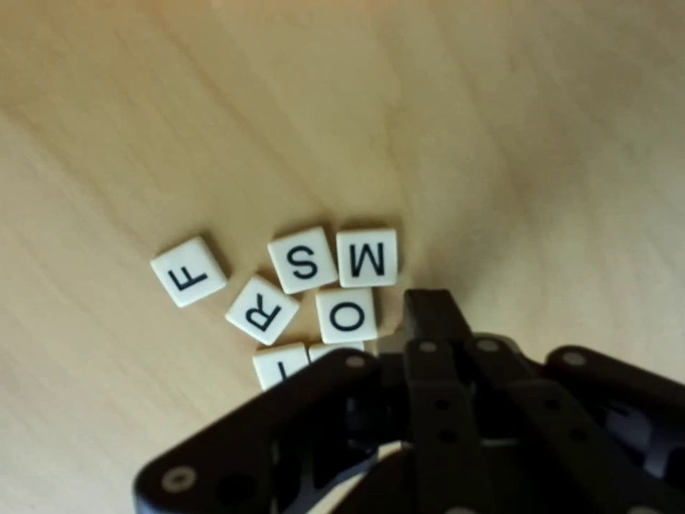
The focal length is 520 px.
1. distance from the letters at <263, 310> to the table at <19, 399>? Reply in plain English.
4.0 inches
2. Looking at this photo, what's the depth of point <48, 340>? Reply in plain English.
Approximately 7.2 inches.
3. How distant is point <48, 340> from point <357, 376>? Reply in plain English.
Around 5.0 inches, point to point.
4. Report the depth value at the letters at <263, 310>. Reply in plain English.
Maybe 6.7 inches.
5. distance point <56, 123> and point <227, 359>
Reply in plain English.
It's about 3.6 inches.
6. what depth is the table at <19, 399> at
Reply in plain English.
7.5 inches, roughly.
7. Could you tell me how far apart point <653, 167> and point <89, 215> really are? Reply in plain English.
~6.9 inches
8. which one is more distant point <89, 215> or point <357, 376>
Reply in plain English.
Point <89, 215>, I'd say.
